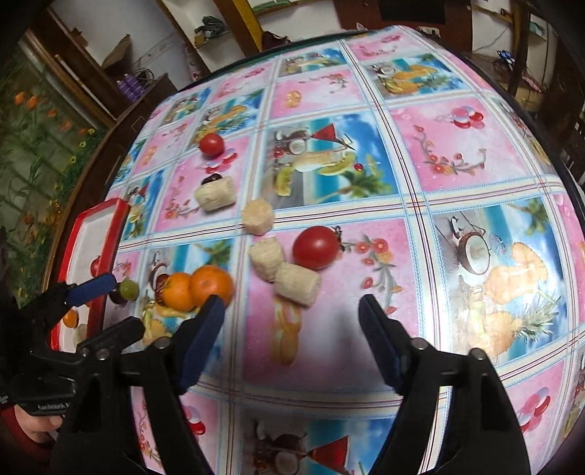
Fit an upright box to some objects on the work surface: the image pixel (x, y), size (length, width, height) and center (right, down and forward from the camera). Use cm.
white corn cob piece: [299, 284], [2.8, 2.2, 2.3], [0.5, 3.3, 15.0] cm

